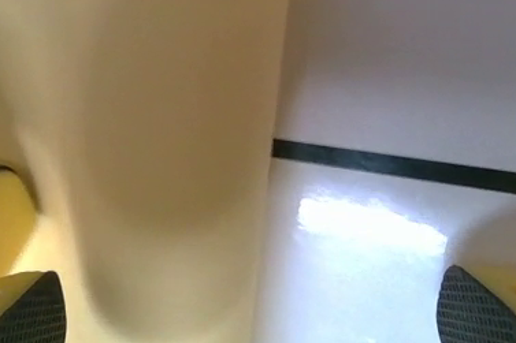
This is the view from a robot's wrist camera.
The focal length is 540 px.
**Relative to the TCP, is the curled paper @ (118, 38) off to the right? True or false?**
false

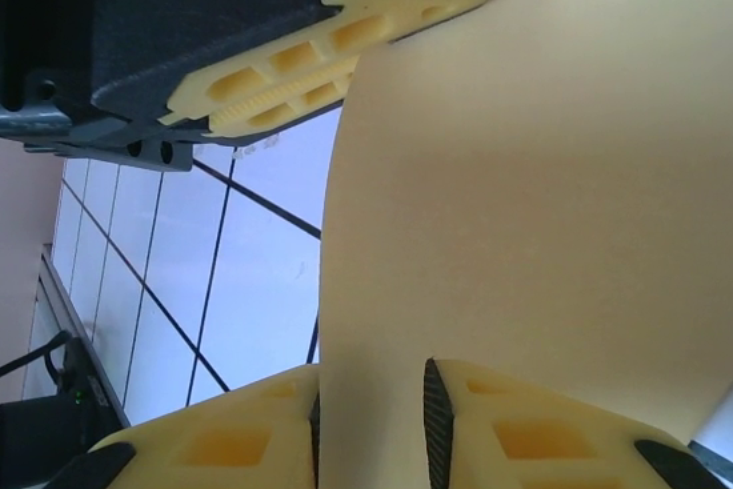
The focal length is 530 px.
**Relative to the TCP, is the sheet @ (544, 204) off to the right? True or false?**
true

